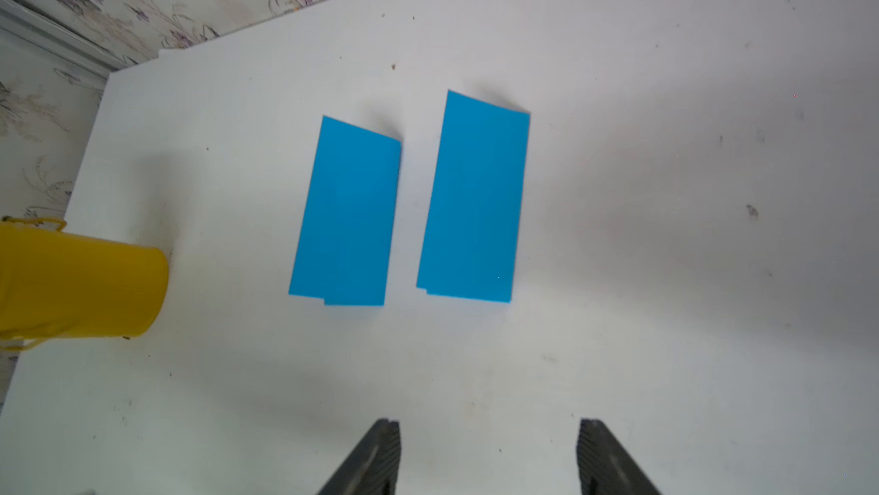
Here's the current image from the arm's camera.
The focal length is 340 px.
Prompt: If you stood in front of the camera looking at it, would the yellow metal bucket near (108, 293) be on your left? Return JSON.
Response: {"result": "no"}

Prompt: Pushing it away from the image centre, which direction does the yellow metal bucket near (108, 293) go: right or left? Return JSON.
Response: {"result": "left"}

